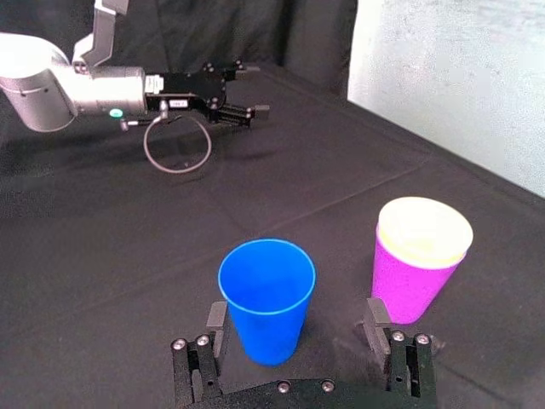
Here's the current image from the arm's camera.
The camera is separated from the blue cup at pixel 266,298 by 28 centimeters.
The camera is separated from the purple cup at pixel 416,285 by 24 centimeters.
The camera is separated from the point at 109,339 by 27 centimeters.
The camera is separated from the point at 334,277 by 32 centimeters.
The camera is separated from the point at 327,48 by 87 centimeters.
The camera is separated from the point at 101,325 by 28 centimeters.
